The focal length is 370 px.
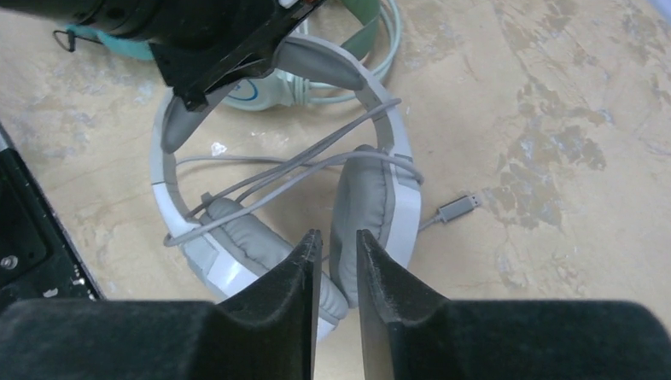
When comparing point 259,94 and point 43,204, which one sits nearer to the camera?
point 259,94

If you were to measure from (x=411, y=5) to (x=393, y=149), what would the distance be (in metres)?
0.266

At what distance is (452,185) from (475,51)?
0.533 feet

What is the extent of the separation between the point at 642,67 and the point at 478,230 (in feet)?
0.922

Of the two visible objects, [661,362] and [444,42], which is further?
[444,42]

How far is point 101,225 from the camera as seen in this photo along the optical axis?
396mm

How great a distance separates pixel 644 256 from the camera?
0.387 m

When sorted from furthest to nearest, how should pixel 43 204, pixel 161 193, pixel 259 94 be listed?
pixel 43 204 > pixel 259 94 > pixel 161 193

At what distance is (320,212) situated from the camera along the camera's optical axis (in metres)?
0.397

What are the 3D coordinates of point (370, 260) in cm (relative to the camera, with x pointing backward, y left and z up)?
(-10.5, -1.0, -2.0)

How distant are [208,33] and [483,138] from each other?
32.7cm

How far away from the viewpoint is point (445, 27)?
434 millimetres

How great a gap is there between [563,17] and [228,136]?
1.368 feet

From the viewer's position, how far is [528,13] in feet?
1.437

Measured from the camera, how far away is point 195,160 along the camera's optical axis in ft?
1.337

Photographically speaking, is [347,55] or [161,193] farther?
[347,55]

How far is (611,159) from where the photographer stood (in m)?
0.406

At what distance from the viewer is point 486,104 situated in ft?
1.370

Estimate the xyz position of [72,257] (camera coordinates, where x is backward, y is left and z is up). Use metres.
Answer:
(-0.390, 0.277, -0.071)

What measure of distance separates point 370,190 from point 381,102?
0.066 metres

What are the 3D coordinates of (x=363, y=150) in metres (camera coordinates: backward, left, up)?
(-0.260, -0.019, 0.027)

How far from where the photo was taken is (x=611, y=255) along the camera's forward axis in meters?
0.387

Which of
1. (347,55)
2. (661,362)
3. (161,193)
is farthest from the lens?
(347,55)
